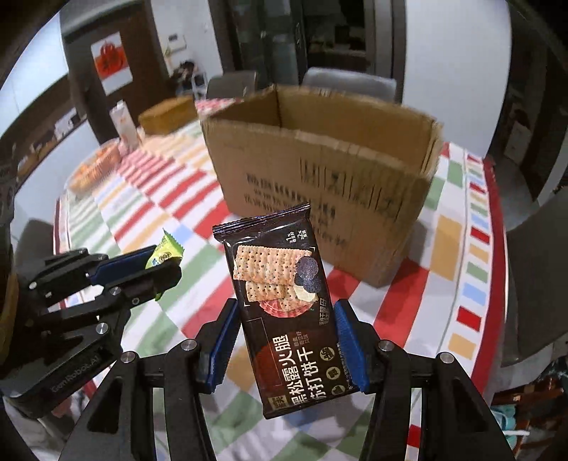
### How far away does point x=398, y=112 sit from the point where this was shot, in centimetres? Roughly is fine. Just the number.
20

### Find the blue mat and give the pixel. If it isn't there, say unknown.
unknown

### Estimate depth: point x=116, y=288. Report lengths in centimetres. Roughly is fine. Just the number.
10

### How far is the dark cracker packet from me, looking through this camera, in centimetres? Roughly is fine. Just the number. If it isn't there, say unknown.
11

